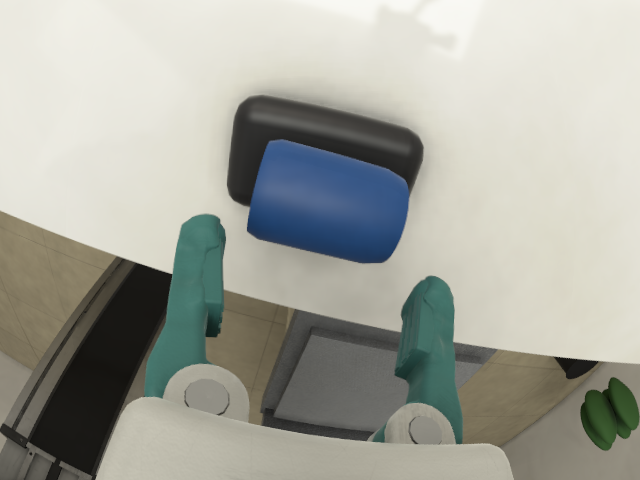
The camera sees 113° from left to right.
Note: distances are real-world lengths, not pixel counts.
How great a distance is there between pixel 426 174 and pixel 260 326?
1.300m

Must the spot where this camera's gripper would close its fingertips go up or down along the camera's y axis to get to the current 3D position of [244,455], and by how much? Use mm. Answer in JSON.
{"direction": "down", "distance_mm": 19}

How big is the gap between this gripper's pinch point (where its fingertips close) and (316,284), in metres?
0.106

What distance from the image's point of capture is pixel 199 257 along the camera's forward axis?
0.094 m

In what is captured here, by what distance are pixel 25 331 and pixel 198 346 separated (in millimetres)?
2746

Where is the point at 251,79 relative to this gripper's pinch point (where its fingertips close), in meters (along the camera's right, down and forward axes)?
(-0.036, -0.096, 0.032)

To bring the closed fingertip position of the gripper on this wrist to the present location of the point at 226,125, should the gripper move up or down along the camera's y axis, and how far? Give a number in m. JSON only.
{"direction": "up", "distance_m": 0.075}

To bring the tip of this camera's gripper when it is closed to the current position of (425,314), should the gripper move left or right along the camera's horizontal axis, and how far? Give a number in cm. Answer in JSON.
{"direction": "right", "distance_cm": 3.6}

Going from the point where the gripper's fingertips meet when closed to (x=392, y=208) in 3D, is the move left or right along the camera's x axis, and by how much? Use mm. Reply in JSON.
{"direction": "right", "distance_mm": 28}

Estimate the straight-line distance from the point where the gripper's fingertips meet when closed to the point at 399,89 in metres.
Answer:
0.104

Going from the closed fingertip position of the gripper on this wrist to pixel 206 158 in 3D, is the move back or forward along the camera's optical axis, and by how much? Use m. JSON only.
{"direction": "forward", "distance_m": 0.056}

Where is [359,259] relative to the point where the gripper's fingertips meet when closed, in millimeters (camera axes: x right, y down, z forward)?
(16, -3, 12)

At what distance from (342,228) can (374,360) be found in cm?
60.5

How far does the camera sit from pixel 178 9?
0.430 ft

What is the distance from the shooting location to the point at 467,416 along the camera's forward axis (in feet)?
6.083

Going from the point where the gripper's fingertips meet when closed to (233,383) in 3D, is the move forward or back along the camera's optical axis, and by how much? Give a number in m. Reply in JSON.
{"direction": "back", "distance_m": 0.060}

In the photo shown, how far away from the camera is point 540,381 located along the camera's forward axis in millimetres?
1657

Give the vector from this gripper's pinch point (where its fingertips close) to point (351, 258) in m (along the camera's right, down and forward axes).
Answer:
(0.013, -0.003, 0.012)

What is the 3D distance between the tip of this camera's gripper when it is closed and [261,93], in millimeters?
101

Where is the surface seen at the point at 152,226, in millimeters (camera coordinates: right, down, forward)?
(-117, -9, 205)
